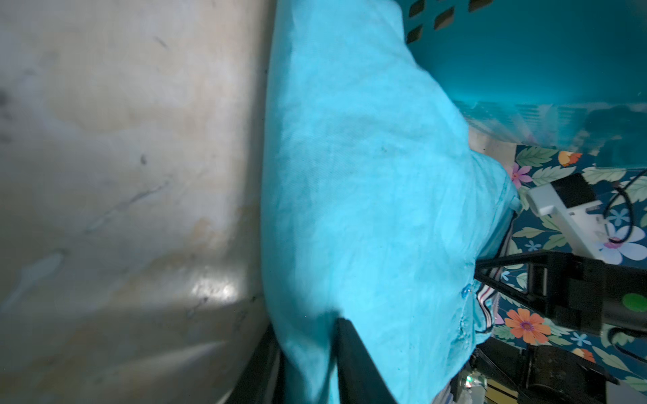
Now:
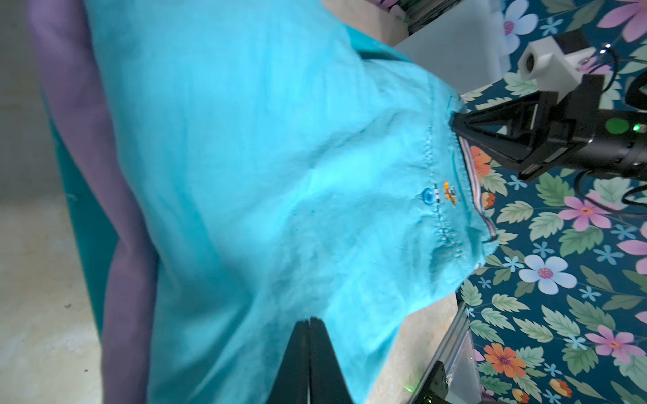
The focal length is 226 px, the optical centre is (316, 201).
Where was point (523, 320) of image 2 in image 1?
hidden
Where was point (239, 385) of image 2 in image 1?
out of view
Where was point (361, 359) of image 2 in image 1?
out of view
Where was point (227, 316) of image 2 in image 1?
out of view
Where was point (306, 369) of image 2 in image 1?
on the gripper
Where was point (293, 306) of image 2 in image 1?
out of view
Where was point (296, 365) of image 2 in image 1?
on the gripper
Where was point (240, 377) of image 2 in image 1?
out of view
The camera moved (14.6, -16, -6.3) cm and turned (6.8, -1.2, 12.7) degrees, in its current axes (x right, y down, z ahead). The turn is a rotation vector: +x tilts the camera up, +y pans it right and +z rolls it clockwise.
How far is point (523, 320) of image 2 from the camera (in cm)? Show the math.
Match in image 1: hidden, so can't triangulate
Depth by eye ≈ 57.0 cm
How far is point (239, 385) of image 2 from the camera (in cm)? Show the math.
Match in image 1: out of view, so can't triangulate
Depth by eye ≈ 9.1 cm
